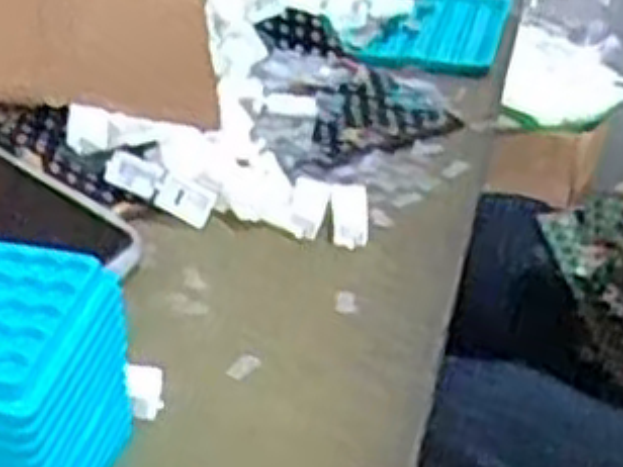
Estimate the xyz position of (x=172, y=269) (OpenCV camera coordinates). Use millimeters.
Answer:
(-63, 17, 608)

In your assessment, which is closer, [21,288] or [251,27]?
[21,288]

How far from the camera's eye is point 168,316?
575mm

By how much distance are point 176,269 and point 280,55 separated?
0.23m

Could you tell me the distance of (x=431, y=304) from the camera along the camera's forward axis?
0.60m

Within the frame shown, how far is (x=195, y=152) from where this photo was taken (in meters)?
0.66

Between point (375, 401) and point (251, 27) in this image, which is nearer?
point (375, 401)

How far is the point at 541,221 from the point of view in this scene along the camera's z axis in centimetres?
79.5

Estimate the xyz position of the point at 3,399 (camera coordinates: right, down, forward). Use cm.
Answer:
(-9.5, 5.1, 40.1)

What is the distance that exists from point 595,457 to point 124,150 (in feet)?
0.93

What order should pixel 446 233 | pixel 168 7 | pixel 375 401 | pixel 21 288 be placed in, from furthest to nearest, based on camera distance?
1. pixel 446 233
2. pixel 168 7
3. pixel 375 401
4. pixel 21 288

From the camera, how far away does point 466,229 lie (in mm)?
688

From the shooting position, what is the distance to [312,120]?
73.8 cm

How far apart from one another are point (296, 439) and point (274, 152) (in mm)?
215

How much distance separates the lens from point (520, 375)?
28.74 inches

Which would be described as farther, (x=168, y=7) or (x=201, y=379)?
(x=168, y=7)

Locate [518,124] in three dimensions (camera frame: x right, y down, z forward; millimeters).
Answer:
(246, -130, 1642)

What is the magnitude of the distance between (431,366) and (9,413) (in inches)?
8.13

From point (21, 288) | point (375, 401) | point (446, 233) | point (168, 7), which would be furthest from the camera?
point (446, 233)

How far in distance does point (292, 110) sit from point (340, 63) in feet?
0.26

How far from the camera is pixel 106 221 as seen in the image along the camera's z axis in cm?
62.6

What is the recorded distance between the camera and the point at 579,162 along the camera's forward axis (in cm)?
174.4

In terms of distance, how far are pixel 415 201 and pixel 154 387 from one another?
0.22 meters
